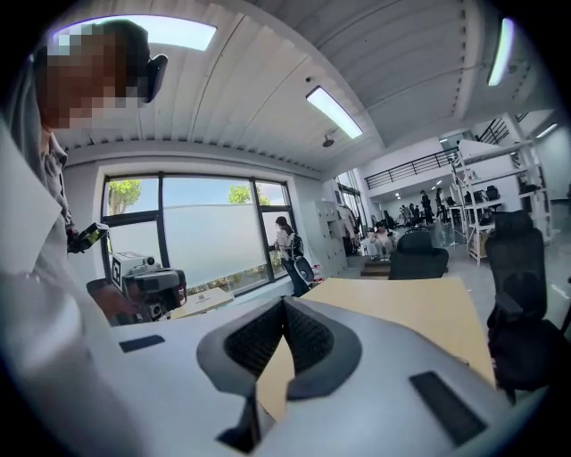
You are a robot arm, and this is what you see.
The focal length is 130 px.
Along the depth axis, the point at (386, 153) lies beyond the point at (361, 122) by 58 centimeters.
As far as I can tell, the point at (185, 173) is 182 centimeters from the camera.
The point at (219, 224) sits 214 centimeters from the camera.
